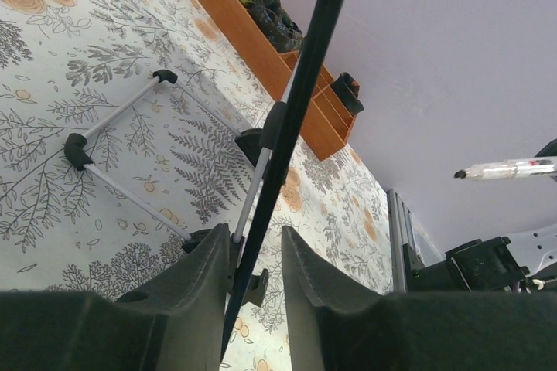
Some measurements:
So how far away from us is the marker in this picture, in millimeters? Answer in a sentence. The marker appears at a camera distance of 166 mm.
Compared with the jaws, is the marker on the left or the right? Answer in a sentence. In the photo, the marker is found to the right of the gripper.
